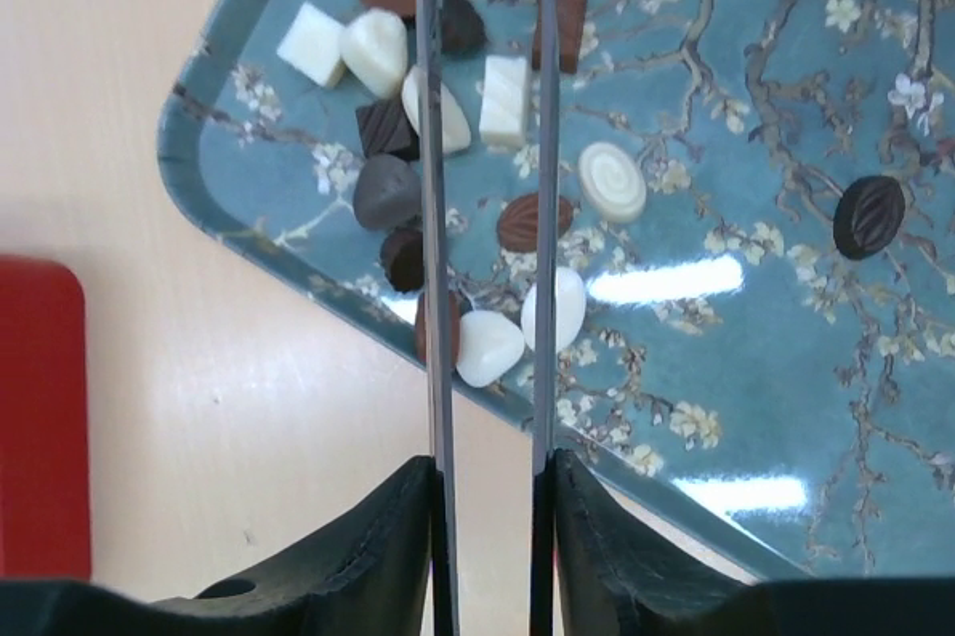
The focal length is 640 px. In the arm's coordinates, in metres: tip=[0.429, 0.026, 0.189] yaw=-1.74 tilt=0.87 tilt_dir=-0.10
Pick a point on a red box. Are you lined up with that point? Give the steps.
Red box: at (44, 433)
Spot straight below the gripper: (530, 425)
Gap right in the image ≈ -0.230 m
Gap up in the image ≈ -0.002 m
Image right, in the arm's axes = (cos(yaw), sin(yaw)) = (cos(-1.74), sin(-1.74)) = (-0.168, -0.986)
Image up, in the arm's axes = (-sin(yaw), cos(yaw)) = (0.986, -0.168)
Move = gap right × image right + gap up × image up = -0.230 × (-0.168, -0.986) + (-0.002) × (0.986, -0.168) = (0.037, 0.227) m
Target = tip + move = (0.429, 0.026) + (0.037, 0.227) = (0.466, 0.253) m
Distance to move = √(0.037² + 0.227²) = 0.230 m
Lined up (within 0.02 m)? 0.230 ≥ 0.02, so no
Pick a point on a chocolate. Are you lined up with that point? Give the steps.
Chocolate: at (386, 132)
Spot straight below the gripper: (530, 425)
Gap right in the image ≈ -0.062 m
Gap up in the image ≈ 0.131 m
Image right, in the arm's axes = (cos(yaw), sin(yaw)) = (cos(-1.74), sin(-1.74)) = (-0.168, -0.986)
Image up, in the arm's axes = (-sin(yaw), cos(yaw)) = (0.986, -0.168)
Move = gap right × image right + gap up × image up = -0.062 × (-0.168, -0.986) + 0.131 × (0.986, -0.168) = (0.140, 0.039) m
Target = tip + move = (0.429, 0.026) + (0.140, 0.039) = (0.569, 0.065) m
Distance to move = √(0.140² + 0.039²) = 0.145 m
Lined up (within 0.02 m)? 0.145 ≥ 0.02, so no
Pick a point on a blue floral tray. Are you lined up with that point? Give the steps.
Blue floral tray: at (813, 409)
Spot straight below the gripper: (530, 425)
Gap right in the image ≈ 0.129 m
Gap up in the image ≈ 0.007 m
Image right, in the arm's axes = (cos(yaw), sin(yaw)) = (cos(-1.74), sin(-1.74)) = (-0.168, -0.986)
Image up, in the arm's axes = (-sin(yaw), cos(yaw)) = (0.986, -0.168)
Move = gap right × image right + gap up × image up = 0.129 × (-0.168, -0.986) + 0.007 × (0.986, -0.168) = (-0.015, -0.128) m
Target = tip + move = (0.429, 0.026) + (-0.015, -0.128) = (0.414, -0.102) m
Distance to move = √((-0.015)² + (-0.128)²) = 0.129 m
Lined up (within 0.02 m)? 0.129 ≥ 0.02, so no
